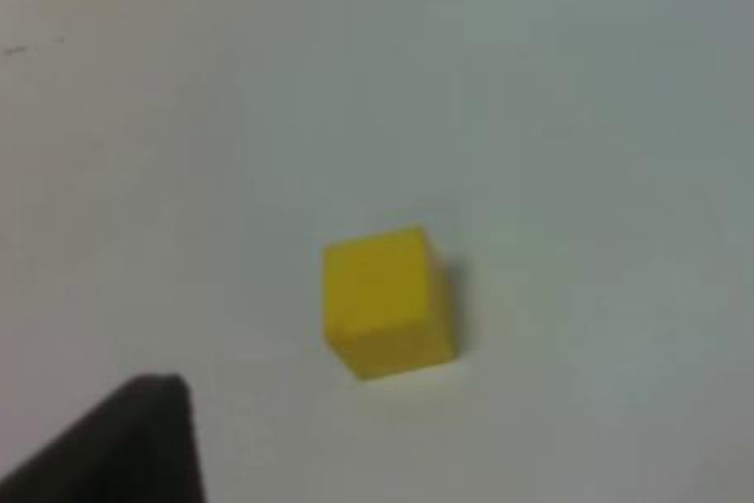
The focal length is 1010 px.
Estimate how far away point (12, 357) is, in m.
0.44
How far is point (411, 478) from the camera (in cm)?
38.0
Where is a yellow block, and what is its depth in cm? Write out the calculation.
Position in the image: (384, 283)
Edges: (371, 237), (398, 371)
Span in the image = √((398 - 371)² + (371 - 237)²) = 137 px
True span ≈ 5.3 cm
Distance = focal length · true span / span in the image = 1010 · 5.3 / 137 = 39.1 cm
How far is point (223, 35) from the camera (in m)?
0.55
